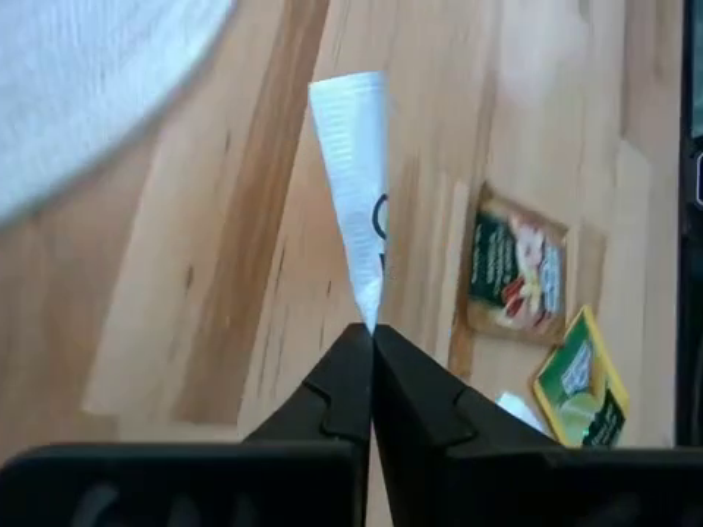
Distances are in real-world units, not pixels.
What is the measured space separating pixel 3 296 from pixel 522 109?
247 mm

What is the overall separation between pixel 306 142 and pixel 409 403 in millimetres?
121

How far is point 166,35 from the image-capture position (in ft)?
0.466

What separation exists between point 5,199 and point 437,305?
15.4 cm

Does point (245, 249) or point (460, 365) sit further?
point (460, 365)

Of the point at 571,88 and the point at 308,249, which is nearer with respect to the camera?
the point at 308,249

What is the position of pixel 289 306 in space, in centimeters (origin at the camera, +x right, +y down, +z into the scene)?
(-2.1, 1.5, 15.9)

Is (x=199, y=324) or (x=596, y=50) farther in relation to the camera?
(x=596, y=50)

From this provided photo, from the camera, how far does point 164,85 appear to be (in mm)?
141

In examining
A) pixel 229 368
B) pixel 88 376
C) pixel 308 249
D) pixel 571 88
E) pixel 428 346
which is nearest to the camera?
pixel 88 376

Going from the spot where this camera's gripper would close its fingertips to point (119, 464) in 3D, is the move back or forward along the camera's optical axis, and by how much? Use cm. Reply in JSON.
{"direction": "back", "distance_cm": 7.7}

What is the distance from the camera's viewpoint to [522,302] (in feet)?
0.754

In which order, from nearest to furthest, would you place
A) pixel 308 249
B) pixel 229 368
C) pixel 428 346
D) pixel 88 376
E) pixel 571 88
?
1. pixel 88 376
2. pixel 229 368
3. pixel 308 249
4. pixel 428 346
5. pixel 571 88

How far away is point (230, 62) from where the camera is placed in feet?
0.510

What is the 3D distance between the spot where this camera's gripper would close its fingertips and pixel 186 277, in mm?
64

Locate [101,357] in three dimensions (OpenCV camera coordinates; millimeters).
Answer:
(-67, 25, 123)

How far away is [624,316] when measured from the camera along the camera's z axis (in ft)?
0.994

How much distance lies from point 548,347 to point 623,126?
0.595 ft

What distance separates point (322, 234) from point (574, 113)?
20.7 centimetres

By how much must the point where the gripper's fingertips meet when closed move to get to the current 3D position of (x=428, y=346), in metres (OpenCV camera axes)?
(0.025, 0.014, 0.086)

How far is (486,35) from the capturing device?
24.6 cm

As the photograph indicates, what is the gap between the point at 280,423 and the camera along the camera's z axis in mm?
61

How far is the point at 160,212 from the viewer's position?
136 mm

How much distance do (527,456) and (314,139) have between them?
0.487 ft

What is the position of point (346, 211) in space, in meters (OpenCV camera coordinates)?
(-0.001, -0.011, 0.099)

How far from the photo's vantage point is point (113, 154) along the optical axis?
0.130 metres

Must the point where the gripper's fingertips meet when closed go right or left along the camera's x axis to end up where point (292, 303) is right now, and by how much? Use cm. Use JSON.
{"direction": "left", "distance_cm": 2.6}
